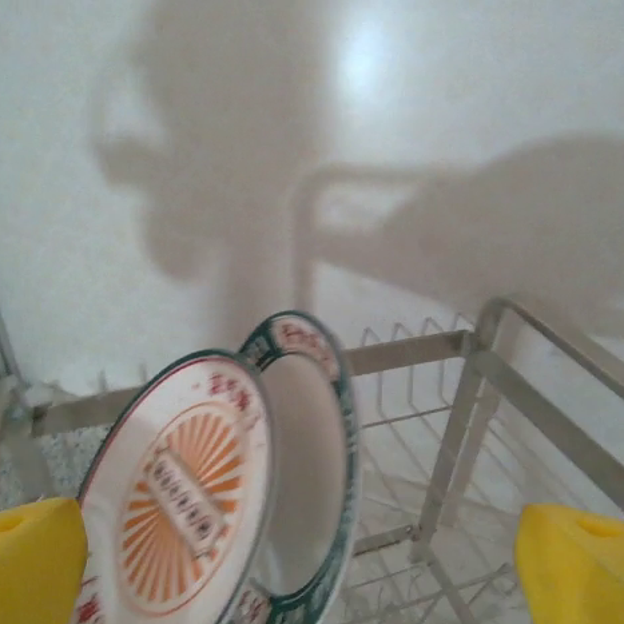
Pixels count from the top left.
Q: How far left or right of the fingertips is the plate @ (178, 481)?
A: left by 68 millimetres
Q: How far is the plate @ (178, 481) from me, looking through this camera?
A: around 291 millimetres
